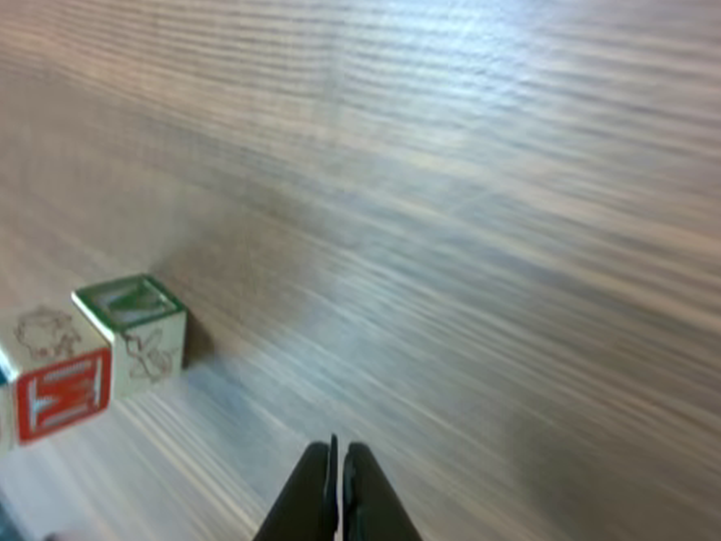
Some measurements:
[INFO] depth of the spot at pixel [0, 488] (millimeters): 459
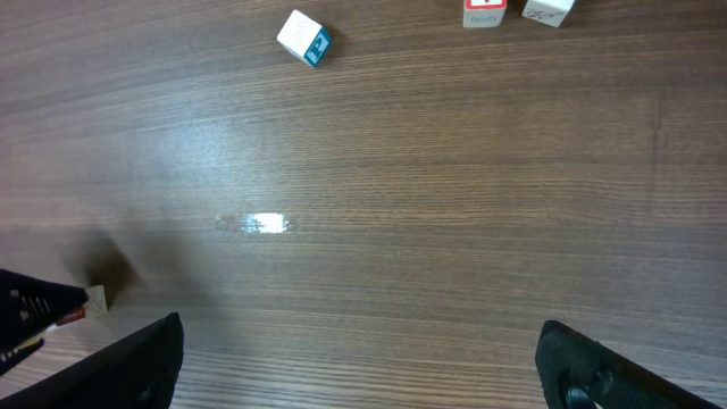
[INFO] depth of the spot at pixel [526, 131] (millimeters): 302
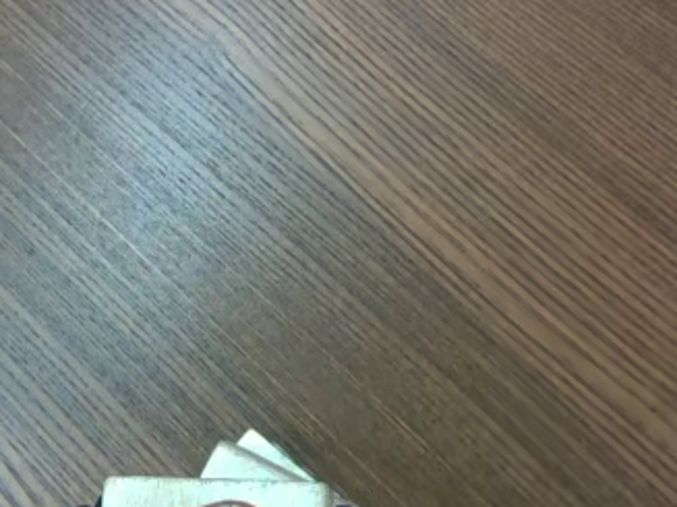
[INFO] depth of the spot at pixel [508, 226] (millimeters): 198
